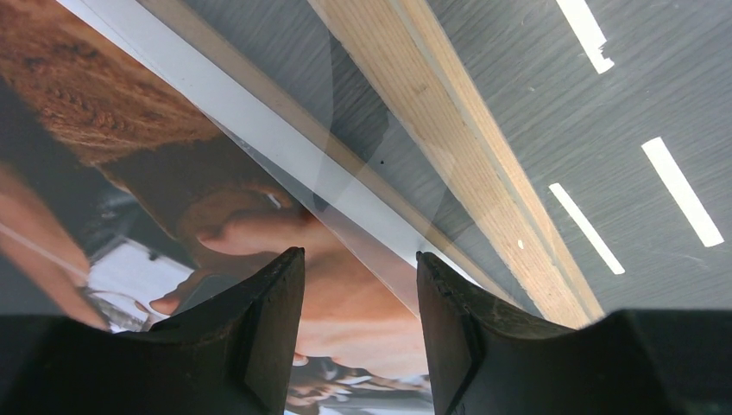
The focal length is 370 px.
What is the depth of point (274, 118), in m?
0.12
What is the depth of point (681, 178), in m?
0.13
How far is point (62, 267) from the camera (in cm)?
18.6
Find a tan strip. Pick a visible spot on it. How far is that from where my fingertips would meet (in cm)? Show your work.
Where the fingertips would meet: pixel (359, 254), depth ~ 14.9 cm
Tan strip: pixel (389, 34), depth ~ 10.2 cm
Forward = object depth - fingertip depth = 10.2 - 14.9 = -4.7 cm
Right of the fingertips ~ 0.9 cm
Down from the fingertips ~ -6.6 cm
Total distance = sqrt(forward**2 + right**2 + down**2) = sqrt((-4.7)**2 + 0.9**2 + (-6.6)**2) = 8.2 cm
